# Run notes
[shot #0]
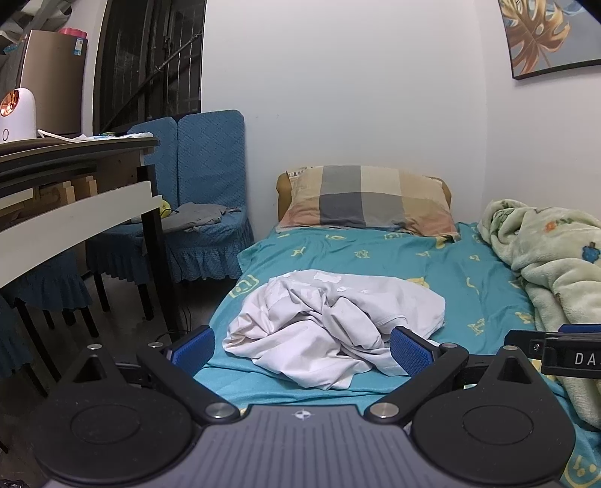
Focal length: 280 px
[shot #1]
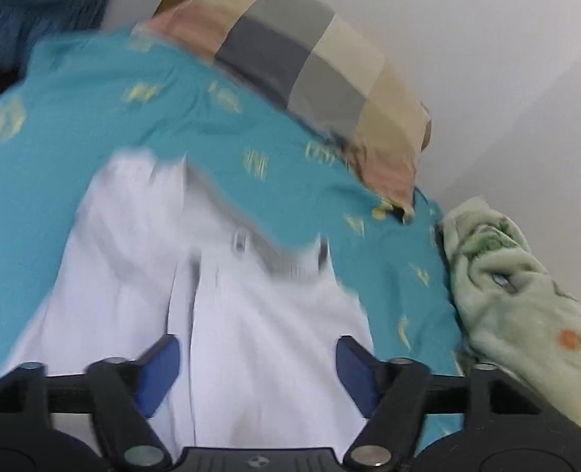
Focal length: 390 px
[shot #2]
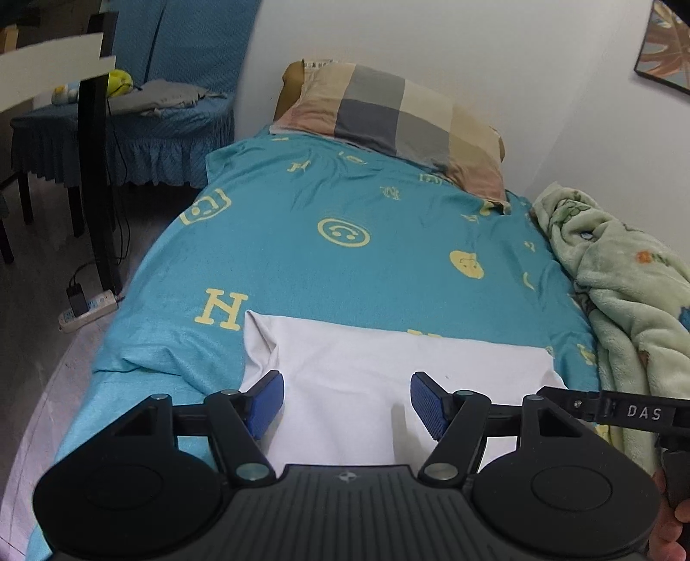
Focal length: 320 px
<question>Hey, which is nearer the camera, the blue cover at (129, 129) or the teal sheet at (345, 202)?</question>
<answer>The teal sheet.</answer>
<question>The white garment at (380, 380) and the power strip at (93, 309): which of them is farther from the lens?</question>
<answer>The power strip.</answer>
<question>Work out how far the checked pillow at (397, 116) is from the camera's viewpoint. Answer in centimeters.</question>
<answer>81.5 centimeters.</answer>
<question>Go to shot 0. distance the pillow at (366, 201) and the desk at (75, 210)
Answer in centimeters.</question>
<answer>99.0 centimeters.</answer>
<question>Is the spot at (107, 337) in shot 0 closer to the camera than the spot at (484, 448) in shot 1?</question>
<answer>No.</answer>
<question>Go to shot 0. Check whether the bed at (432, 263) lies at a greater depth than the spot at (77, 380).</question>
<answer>Yes.</answer>
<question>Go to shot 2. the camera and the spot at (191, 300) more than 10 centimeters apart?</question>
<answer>Yes.</answer>
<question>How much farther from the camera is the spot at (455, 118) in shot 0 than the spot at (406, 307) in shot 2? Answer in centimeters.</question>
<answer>83.1 centimeters.</answer>
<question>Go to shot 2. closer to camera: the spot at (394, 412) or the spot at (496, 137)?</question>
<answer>The spot at (394, 412).</answer>
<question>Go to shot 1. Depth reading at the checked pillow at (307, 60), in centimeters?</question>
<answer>77.1 centimeters.</answer>
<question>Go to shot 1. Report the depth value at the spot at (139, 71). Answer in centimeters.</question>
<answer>47.4 centimeters.</answer>
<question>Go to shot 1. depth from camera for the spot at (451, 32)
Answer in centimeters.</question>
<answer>100.2 centimeters.</answer>
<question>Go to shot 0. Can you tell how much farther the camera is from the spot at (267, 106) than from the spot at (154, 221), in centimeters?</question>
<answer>51.3 centimeters.</answer>
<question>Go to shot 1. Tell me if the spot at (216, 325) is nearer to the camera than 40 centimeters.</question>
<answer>Yes.</answer>
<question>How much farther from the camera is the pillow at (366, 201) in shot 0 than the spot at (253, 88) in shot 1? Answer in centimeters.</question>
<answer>39.0 centimeters.</answer>
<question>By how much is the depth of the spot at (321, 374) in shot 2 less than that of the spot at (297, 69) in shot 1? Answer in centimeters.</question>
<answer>55.5 centimeters.</answer>
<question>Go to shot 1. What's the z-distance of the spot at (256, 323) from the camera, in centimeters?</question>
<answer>28.9 centimeters.</answer>
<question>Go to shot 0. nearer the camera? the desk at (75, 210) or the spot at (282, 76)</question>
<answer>The desk at (75, 210).</answer>
